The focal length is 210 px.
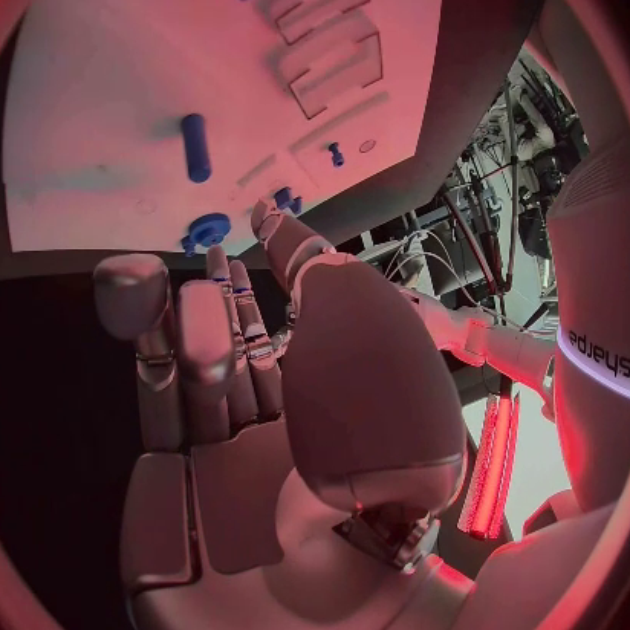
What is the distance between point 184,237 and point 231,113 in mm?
188

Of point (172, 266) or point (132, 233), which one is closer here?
point (132, 233)

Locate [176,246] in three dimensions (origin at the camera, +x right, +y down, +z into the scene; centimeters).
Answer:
(-21.1, -8.2, 26.3)

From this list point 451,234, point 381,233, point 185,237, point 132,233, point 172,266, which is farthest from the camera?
point 381,233

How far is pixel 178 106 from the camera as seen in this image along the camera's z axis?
0.291ft

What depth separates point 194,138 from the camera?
0.310ft

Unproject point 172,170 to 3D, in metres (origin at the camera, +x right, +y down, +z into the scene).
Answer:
(-0.125, -0.102, 0.136)

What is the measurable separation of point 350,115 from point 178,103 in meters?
0.153

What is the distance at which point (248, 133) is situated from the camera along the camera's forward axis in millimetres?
145

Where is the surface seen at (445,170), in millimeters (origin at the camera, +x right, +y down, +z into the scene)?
(323, -271, 396)

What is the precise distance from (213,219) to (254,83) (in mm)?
165

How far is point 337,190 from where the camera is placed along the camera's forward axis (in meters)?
0.323

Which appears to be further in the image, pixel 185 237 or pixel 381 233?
pixel 381 233

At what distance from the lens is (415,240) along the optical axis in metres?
1.351

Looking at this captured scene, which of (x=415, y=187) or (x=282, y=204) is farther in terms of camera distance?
(x=415, y=187)

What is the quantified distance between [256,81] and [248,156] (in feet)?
0.242

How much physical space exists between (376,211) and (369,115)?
391 millimetres

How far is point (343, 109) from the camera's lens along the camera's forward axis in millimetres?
153

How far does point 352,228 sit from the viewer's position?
614 mm

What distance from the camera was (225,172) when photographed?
0.577ft

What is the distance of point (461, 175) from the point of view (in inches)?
28.51

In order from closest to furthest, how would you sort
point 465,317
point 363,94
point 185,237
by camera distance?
point 363,94 < point 185,237 < point 465,317

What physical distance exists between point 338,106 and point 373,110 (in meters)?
0.045
